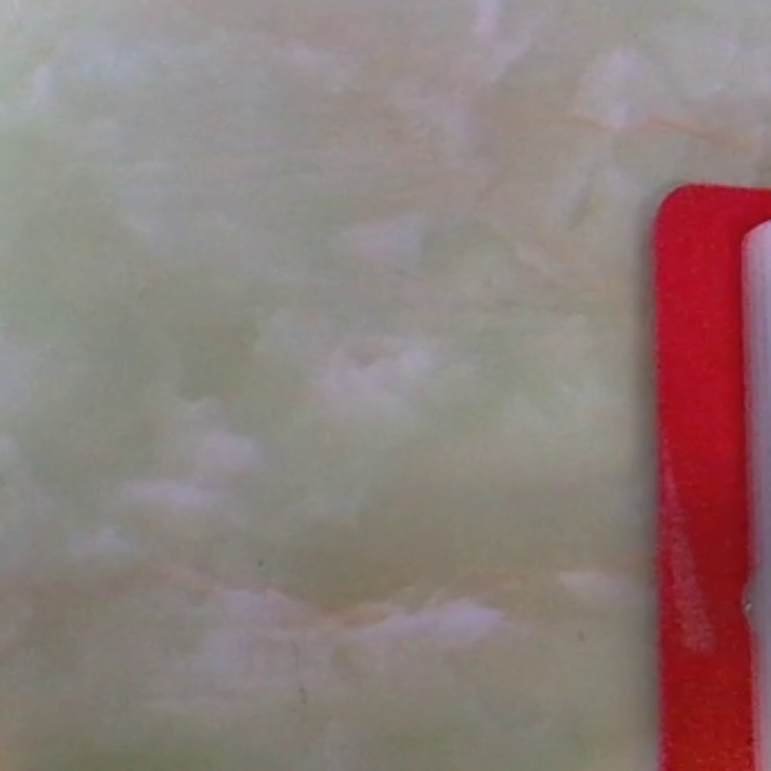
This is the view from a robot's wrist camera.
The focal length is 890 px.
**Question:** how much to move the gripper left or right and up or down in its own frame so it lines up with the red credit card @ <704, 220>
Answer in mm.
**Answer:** You'd move 35 millimetres to the right and 41 millimetres up.

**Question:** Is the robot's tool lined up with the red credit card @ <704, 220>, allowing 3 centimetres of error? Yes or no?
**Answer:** No

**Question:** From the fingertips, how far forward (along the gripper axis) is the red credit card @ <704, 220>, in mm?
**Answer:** About 49 millimetres, forward only.

